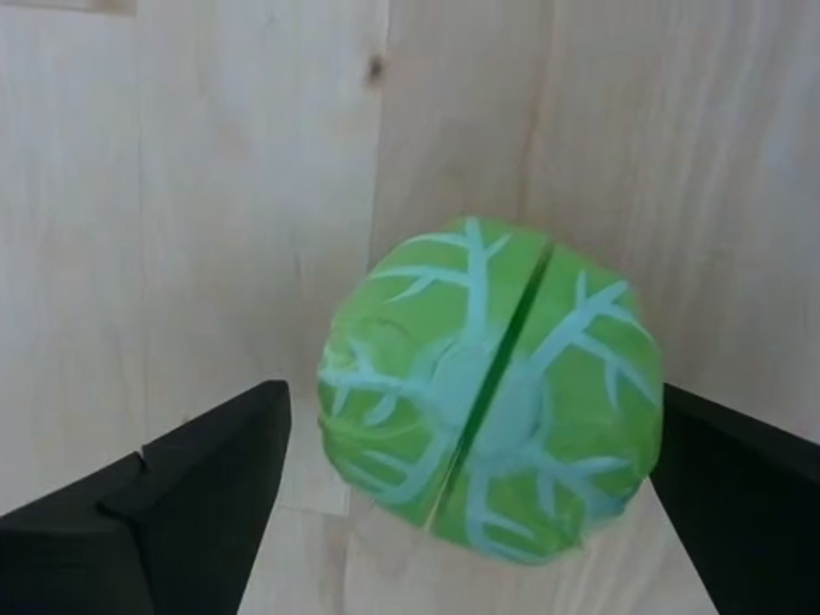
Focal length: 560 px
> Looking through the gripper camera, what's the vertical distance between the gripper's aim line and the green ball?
Looks like 0.027m up.
